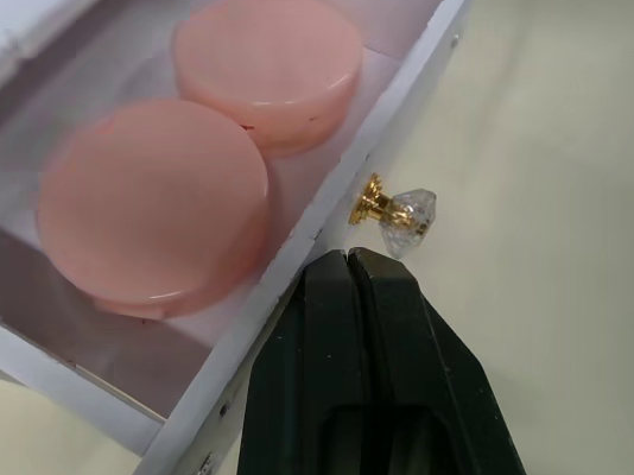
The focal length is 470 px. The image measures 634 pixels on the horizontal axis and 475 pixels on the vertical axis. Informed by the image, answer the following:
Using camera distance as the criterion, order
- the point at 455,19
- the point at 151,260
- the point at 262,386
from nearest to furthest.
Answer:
the point at 262,386, the point at 151,260, the point at 455,19

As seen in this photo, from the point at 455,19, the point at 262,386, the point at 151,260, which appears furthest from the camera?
the point at 455,19

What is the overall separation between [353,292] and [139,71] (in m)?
0.101

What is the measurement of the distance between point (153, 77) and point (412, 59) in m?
0.075

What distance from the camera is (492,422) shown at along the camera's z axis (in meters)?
0.058

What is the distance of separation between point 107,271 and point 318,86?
0.066 m

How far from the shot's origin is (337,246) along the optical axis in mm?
100

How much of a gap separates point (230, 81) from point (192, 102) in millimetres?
12

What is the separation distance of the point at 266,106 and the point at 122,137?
0.034 m

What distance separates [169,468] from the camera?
0.208ft

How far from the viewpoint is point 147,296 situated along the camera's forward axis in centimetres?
8.7

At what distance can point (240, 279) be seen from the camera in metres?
0.103

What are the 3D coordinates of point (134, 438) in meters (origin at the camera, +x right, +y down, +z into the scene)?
(-0.026, 0.029, 0.066)

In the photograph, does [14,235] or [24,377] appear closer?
[24,377]

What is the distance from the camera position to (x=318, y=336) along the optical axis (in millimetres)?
64

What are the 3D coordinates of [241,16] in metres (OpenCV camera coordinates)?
(-0.021, -0.060, 0.125)

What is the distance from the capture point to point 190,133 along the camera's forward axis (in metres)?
0.104

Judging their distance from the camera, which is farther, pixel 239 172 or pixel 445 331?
pixel 239 172

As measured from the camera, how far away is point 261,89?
4.51 inches

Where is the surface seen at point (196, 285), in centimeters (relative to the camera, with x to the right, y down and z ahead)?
(-2.3, 0.9, 8.9)

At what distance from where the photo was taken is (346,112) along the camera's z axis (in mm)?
134

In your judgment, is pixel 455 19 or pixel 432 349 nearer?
pixel 432 349

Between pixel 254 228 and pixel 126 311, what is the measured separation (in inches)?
1.19
